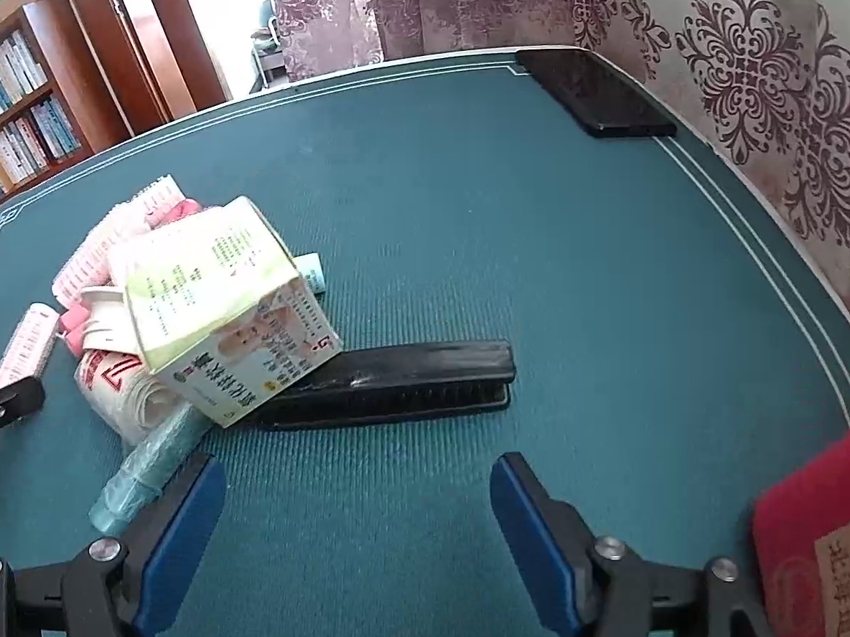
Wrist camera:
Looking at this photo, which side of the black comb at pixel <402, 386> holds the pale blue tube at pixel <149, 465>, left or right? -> left
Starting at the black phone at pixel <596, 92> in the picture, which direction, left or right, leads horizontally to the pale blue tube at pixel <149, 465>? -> left
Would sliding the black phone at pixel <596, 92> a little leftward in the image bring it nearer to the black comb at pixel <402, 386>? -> yes
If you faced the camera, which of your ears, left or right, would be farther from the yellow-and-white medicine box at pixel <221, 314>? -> left
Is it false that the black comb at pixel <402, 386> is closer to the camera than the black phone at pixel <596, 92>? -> no
